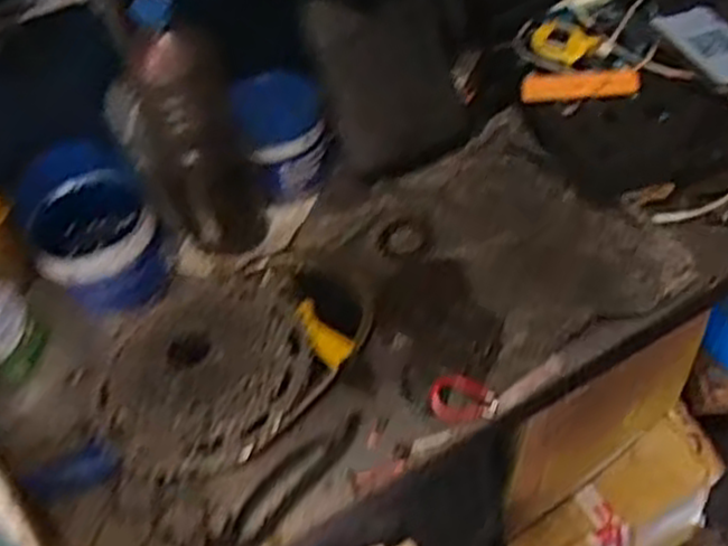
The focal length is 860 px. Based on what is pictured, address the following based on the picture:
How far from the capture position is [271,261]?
78.7cm

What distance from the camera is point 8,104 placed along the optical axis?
2.466 feet

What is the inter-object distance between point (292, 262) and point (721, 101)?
0.423 meters

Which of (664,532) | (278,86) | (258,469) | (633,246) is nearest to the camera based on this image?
(258,469)

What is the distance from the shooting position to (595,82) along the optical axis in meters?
0.813

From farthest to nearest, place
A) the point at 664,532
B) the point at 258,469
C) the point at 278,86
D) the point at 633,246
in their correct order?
the point at 664,532 > the point at 278,86 > the point at 633,246 > the point at 258,469

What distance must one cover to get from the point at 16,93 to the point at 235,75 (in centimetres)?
18.2

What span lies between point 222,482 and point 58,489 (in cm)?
13.0

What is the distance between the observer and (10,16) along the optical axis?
70.9 centimetres

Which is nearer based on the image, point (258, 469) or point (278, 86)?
point (258, 469)

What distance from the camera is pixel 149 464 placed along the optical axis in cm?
68.3

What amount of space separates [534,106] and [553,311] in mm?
228

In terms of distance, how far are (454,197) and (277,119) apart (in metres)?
0.188

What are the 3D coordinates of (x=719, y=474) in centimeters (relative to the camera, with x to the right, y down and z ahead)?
(46.3, 26.4, 110.1)

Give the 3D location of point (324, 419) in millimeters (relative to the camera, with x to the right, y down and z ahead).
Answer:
(-29, 112, 683)

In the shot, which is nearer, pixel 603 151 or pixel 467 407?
pixel 467 407

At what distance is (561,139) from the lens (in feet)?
2.621

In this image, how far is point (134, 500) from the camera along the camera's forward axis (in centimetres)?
68.4

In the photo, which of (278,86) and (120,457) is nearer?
(120,457)

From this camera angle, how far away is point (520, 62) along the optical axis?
0.860 metres

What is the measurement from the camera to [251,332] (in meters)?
0.724

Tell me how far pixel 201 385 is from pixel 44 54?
30.8 cm

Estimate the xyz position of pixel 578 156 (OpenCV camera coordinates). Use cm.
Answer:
(20.0, -10.9, 78.2)
